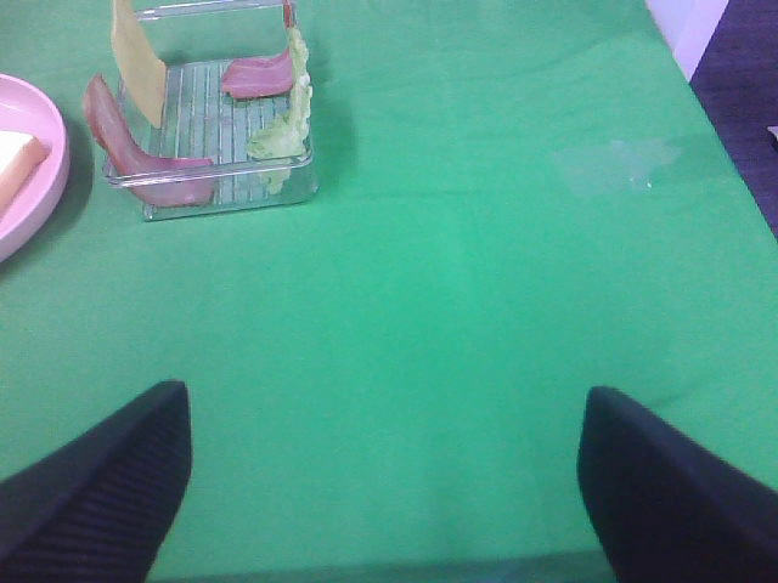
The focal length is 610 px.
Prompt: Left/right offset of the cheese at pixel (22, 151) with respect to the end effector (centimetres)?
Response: Lining my fingers up with the cheese at pixel (22, 151) takes a sideways move of 24.7 centimetres to the left.

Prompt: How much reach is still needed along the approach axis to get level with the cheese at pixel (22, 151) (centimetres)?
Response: The forward distance from the fingertips along the gripper's axis to the cheese at pixel (22, 151) is 33.0 centimetres.

